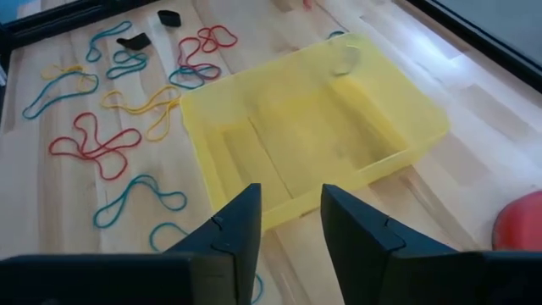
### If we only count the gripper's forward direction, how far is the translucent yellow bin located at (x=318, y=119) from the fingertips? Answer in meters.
0.271 m

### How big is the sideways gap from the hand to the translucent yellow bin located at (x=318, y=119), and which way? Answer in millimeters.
55 mm to the right

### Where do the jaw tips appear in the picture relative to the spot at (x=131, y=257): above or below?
above

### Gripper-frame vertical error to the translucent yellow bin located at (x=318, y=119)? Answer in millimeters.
36 mm down

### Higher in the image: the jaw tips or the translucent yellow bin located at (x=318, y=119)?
the translucent yellow bin located at (x=318, y=119)

